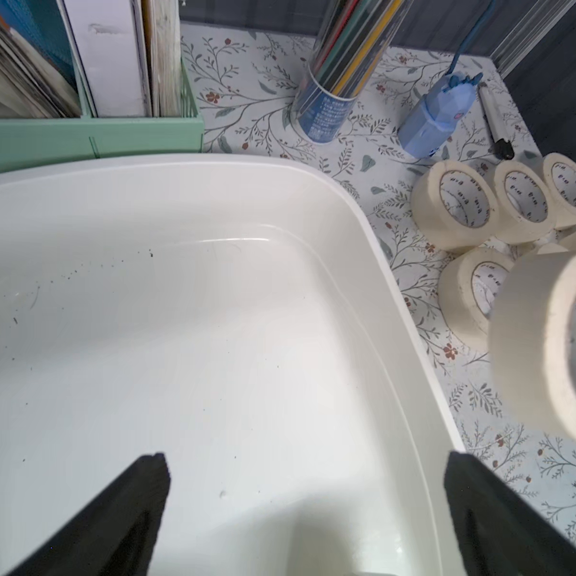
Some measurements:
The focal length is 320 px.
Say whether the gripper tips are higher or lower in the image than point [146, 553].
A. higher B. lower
A
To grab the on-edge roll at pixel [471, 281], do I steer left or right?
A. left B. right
B
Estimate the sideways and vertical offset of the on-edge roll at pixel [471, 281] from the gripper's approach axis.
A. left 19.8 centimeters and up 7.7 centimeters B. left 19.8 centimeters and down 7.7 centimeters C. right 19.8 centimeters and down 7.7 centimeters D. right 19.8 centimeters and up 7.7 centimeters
C
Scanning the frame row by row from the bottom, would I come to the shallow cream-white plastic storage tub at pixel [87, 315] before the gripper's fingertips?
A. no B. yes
A
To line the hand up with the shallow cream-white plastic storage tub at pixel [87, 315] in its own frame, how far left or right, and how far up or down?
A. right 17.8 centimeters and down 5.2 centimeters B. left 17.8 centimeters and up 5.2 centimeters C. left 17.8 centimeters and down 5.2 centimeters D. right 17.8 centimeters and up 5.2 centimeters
C
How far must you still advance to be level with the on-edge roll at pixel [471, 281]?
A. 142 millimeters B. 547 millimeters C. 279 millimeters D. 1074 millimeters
C
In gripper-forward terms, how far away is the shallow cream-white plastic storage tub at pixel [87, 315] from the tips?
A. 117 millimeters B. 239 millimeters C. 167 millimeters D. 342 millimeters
C
